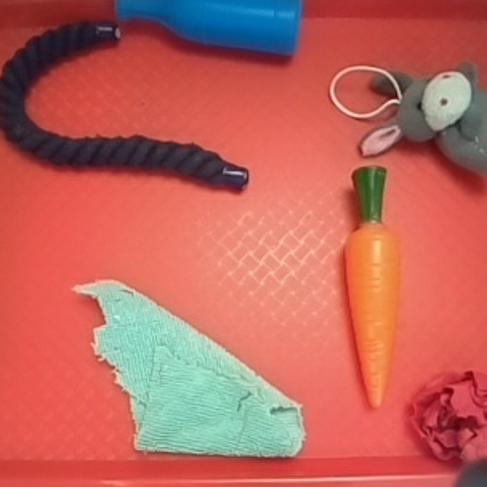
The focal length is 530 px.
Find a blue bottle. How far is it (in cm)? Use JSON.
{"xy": [217, 16], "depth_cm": 29.3}
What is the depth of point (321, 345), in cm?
29.2
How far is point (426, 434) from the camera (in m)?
0.282
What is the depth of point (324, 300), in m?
0.295
